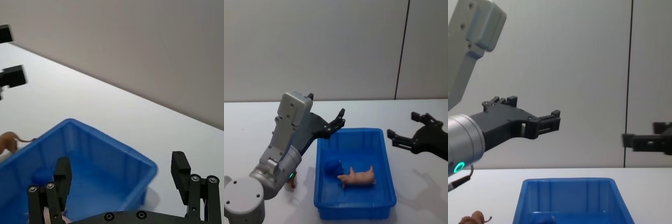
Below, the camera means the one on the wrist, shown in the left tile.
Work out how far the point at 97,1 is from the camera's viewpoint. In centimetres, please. 57 cm.
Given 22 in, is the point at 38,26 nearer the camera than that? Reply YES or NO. NO.
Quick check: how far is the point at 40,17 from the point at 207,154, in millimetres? 604 mm.
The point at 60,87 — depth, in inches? 25 in.
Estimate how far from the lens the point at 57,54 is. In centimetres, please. 76 cm.
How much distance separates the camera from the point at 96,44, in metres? 0.63 m.
